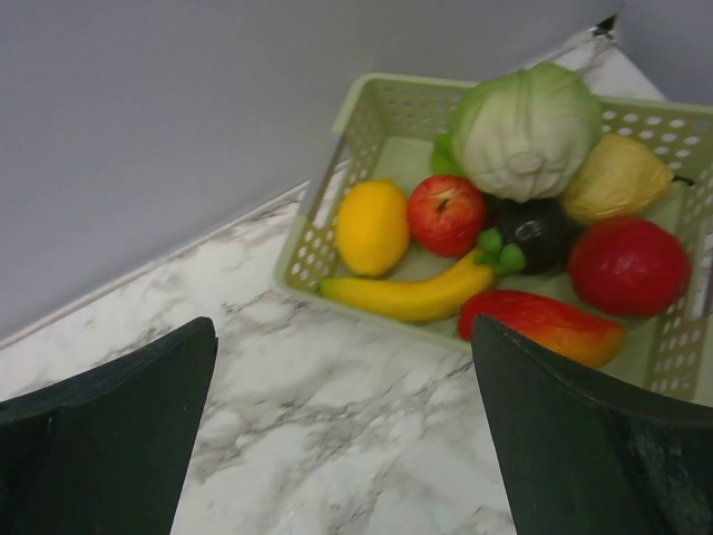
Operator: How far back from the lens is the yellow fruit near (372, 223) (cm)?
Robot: approx. 36.2 cm
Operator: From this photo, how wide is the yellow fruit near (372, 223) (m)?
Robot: approx. 0.061 m
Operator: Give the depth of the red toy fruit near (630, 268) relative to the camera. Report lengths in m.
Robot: approx. 0.283 m
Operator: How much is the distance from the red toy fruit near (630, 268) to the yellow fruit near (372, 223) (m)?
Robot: approx. 0.187 m
